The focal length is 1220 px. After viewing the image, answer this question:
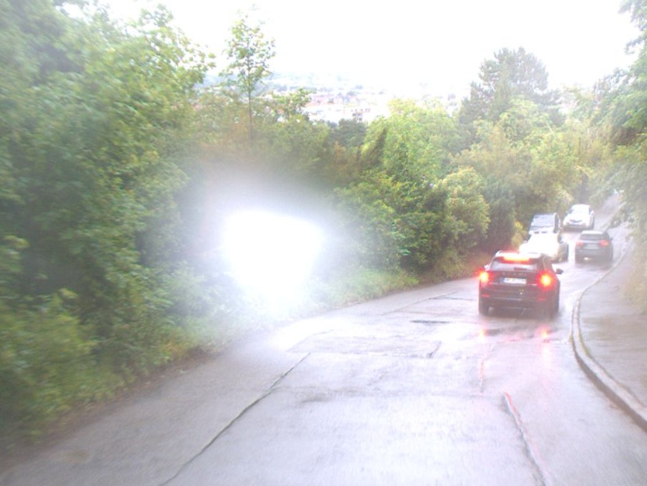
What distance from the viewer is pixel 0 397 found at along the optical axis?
32.4 feet

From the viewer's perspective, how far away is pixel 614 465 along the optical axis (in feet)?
29.5

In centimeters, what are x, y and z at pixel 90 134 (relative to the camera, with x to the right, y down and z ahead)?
(-236, -105, 1270)

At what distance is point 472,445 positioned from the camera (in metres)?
9.82

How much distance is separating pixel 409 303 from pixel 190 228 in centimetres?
1227

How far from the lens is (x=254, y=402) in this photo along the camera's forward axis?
12832 mm

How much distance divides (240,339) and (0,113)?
1037 centimetres

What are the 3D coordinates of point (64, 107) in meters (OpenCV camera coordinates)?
(-2.78, -1.39, 13.46)

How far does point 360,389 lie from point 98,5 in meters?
7.21

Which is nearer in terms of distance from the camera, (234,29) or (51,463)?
(51,463)

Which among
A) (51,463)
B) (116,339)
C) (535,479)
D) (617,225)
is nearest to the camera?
(535,479)

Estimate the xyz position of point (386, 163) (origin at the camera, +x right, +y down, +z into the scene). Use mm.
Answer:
(2156, -2561, 41716)

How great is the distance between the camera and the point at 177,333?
1664 cm

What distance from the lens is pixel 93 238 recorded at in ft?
41.1

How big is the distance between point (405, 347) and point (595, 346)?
327cm

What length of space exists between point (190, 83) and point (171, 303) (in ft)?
11.5

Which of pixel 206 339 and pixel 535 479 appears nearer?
pixel 535 479

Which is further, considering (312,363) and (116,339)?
(312,363)

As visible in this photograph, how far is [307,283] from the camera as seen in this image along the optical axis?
2848cm

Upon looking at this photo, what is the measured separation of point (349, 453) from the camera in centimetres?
945

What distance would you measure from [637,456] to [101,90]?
7048 mm

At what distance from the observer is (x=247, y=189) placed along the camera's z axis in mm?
24250

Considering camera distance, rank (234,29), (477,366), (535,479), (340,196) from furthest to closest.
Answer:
(340,196)
(234,29)
(477,366)
(535,479)
